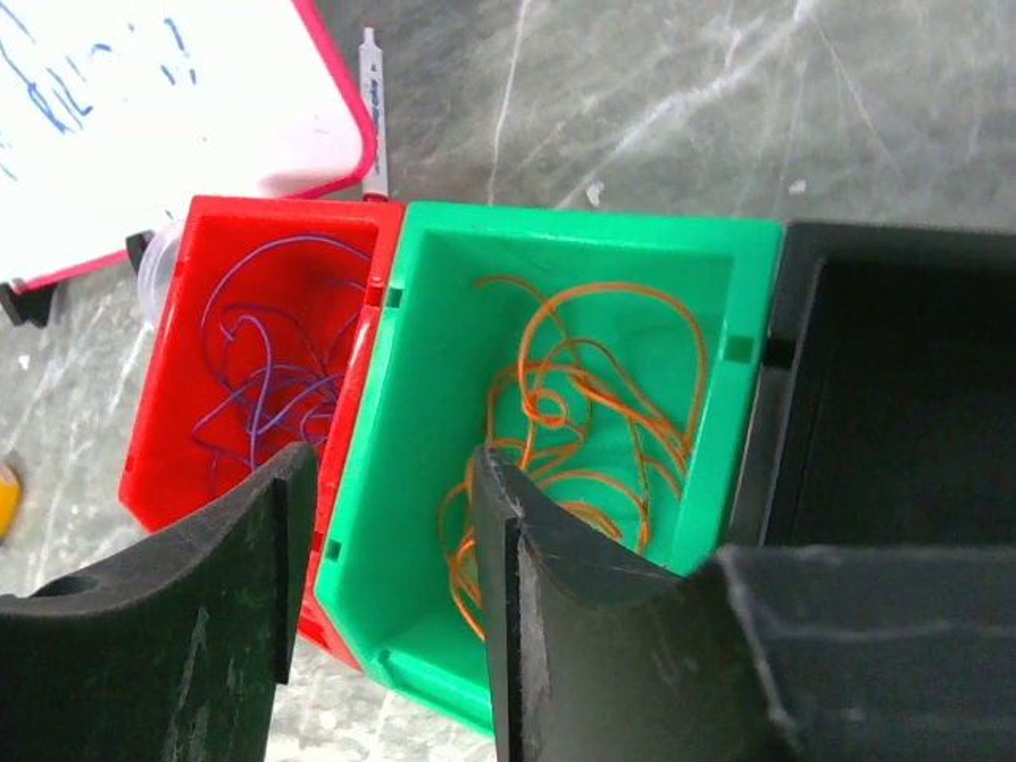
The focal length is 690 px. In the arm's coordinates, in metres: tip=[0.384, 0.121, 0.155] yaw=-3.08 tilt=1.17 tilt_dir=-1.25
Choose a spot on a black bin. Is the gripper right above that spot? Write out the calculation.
Black bin: at (915, 443)
Going straight down, the gripper lands at: (599, 496)
Offset right in the picture ≈ 0.103 m
Offset up in the picture ≈ 0.013 m
Picture right, in the arm's axes = (cos(yaw), sin(yaw)) = (cos(-3.08), sin(-3.08)) = (-0.998, -0.062)
Picture up, in the arm's axes = (-sin(yaw), cos(yaw)) = (0.062, -0.998)
Move = offset right * picture right + offset up * picture up = 0.103 * (-0.998, -0.062) + 0.013 * (0.062, -0.998) = (-0.102, -0.019) m
Target = tip + move = (0.384, 0.121) + (-0.102, -0.019) = (0.282, 0.102) m
Length of the move = sqrt((-0.102)^2 + (-0.019)^2) = 0.104 m
Lined up (within 0.02 m)? 0.104 >= 0.02, so no
